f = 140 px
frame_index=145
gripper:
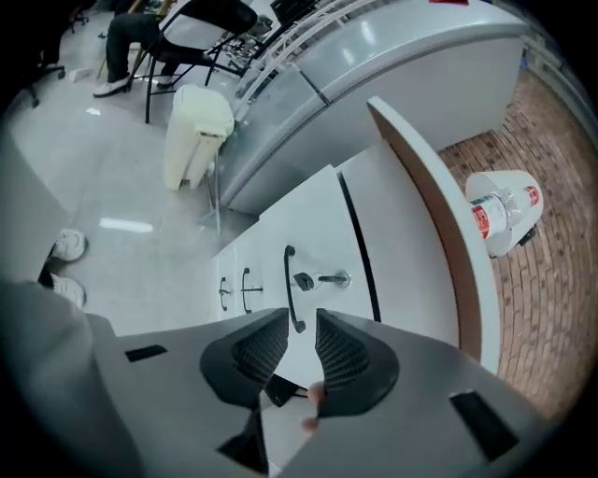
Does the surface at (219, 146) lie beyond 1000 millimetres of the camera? no
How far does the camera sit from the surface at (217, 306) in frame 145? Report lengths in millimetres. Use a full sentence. The surface at (217, 306) in frame 145 has a depth from the camera of 521 millimetres.
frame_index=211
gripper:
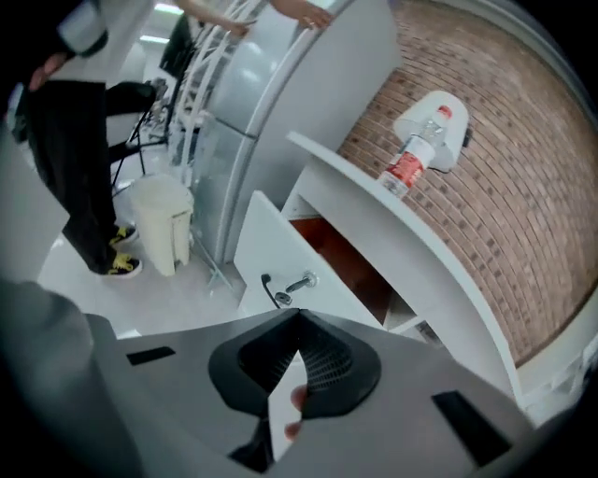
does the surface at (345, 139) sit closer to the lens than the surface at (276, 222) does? no
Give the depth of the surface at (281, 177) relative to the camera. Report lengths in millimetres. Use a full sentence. From the viewpoint of this photo, the surface at (281, 177) is 561 millimetres away.
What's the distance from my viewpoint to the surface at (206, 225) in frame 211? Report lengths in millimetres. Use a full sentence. The range from the camera to the surface at (206, 225) in frame 211 is 603 millimetres.
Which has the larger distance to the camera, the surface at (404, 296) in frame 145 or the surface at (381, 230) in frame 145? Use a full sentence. Of the two, the surface at (404, 296) in frame 145 and the surface at (381, 230) in frame 145, the farther is the surface at (381, 230) in frame 145.
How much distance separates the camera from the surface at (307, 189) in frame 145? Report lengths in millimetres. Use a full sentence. The surface at (307, 189) in frame 145 lies at roughly 201 millimetres from the camera.
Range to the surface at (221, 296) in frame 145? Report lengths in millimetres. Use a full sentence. The photo places the surface at (221, 296) in frame 145 at a depth of 479 millimetres.
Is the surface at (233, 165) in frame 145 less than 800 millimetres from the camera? yes
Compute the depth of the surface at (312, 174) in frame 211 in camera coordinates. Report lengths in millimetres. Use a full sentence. The surface at (312, 174) in frame 211 lies at roughly 232 millimetres from the camera.
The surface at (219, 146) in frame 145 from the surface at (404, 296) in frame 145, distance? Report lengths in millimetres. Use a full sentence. The Euclidean distance from the surface at (219, 146) in frame 145 to the surface at (404, 296) in frame 145 measures 626 millimetres.
